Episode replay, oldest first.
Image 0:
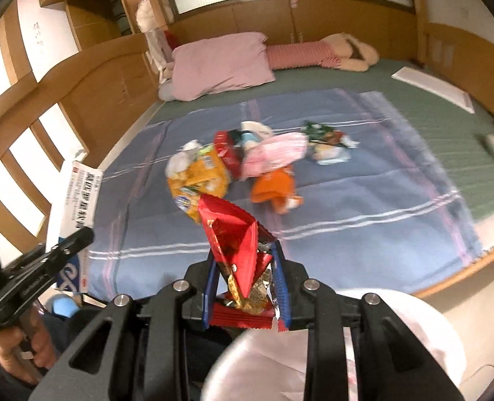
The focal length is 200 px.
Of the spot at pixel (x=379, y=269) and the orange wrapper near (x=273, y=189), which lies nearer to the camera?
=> the spot at pixel (x=379, y=269)
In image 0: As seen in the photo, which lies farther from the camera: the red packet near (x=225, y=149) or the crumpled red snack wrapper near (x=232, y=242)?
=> the red packet
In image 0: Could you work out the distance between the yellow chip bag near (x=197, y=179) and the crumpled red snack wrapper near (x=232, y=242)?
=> about 277 millimetres
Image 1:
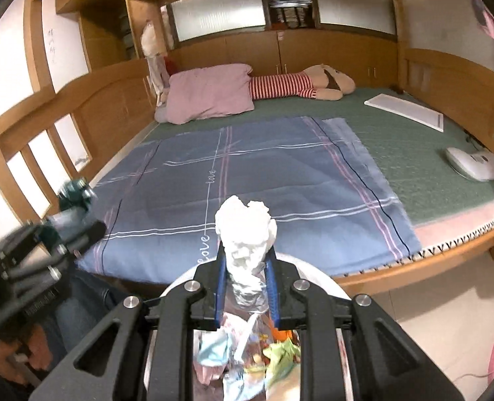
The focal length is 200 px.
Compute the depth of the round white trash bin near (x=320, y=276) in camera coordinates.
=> about 228 millimetres
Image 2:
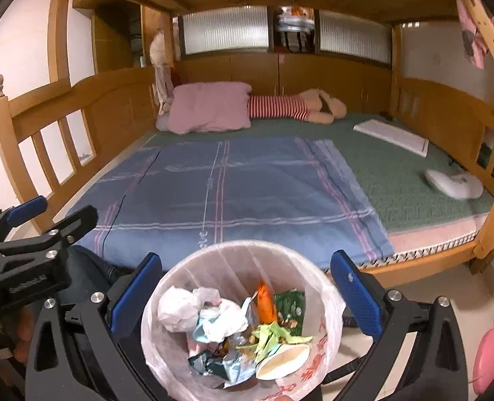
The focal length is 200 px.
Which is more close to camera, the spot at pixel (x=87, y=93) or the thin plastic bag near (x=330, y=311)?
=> the thin plastic bag near (x=330, y=311)
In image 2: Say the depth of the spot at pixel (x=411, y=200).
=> about 510 millimetres
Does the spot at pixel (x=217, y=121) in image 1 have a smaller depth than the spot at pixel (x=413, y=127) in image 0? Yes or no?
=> no
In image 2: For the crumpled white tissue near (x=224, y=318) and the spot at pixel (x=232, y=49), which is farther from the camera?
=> the spot at pixel (x=232, y=49)
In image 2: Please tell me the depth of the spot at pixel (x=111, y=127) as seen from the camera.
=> about 777 millimetres
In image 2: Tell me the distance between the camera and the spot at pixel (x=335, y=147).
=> about 827 millimetres
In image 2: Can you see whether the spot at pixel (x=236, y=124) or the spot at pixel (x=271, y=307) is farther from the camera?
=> the spot at pixel (x=236, y=124)
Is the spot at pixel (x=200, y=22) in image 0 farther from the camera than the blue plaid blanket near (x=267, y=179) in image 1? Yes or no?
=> yes
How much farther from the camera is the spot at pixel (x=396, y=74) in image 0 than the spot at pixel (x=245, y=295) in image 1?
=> 610 millimetres
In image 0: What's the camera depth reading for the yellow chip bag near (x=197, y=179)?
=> about 362 millimetres
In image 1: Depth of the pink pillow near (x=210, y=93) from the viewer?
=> about 990 millimetres
